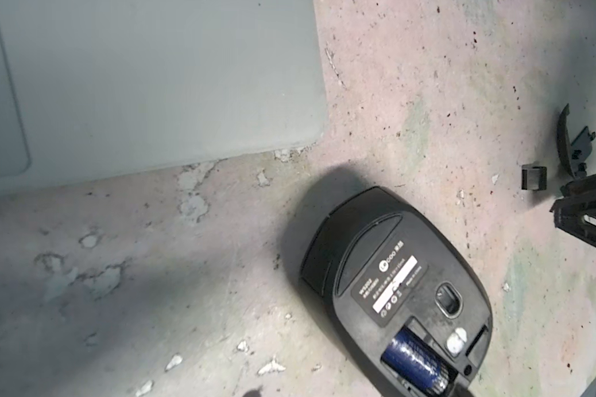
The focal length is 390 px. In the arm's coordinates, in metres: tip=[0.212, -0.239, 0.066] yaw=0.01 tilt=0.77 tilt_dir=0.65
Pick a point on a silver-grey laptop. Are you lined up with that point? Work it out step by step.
Silver-grey laptop: pixel (67, 11)
Where the gripper would land if it went straight down: (265, 326)
Gap right in the picture ≈ -0.054 m
Gap up in the picture ≈ 0.088 m
Picture right, in the arm's axes = (cos(yaw), sin(yaw)) = (cos(0.01), sin(0.01)) = (1.000, 0.010)
Picture up, in the arm's axes = (-sin(yaw), cos(yaw)) = (-0.010, 1.000)
Move = gap right * picture right + gap up * picture up = -0.054 * (1.000, 0.010) + 0.088 * (-0.010, 1.000) = (-0.055, 0.087) m
Goal = tip + move = (0.212, -0.239) + (-0.055, 0.087) = (0.157, -0.152) m
Length of the move = sqrt((-0.055)^2 + 0.087^2) = 0.103 m
Lined up (within 0.02 m)? 0.103 >= 0.02, so no
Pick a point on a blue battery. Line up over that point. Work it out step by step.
Blue battery: pixel (408, 355)
Where the gripper would land if it went straight down: (265, 326)
Gap right in the picture ≈ 0.040 m
Gap up in the picture ≈ -0.010 m
Picture right, in the arm's axes = (cos(yaw), sin(yaw)) = (cos(0.01), sin(0.01)) = (1.000, 0.010)
Picture up, in the arm's axes = (-sin(yaw), cos(yaw)) = (-0.010, 1.000)
Move = gap right * picture right + gap up * picture up = 0.040 * (1.000, 0.010) + (-0.010) * (-0.010, 1.000) = (0.040, -0.010) m
Goal = tip + move = (0.212, -0.239) + (0.040, -0.010) = (0.252, -0.249) m
Length of the move = sqrt(0.040^2 + (-0.010)^2) = 0.041 m
Lined up to begin with (within 0.02 m)? 0.041 >= 0.02, so no
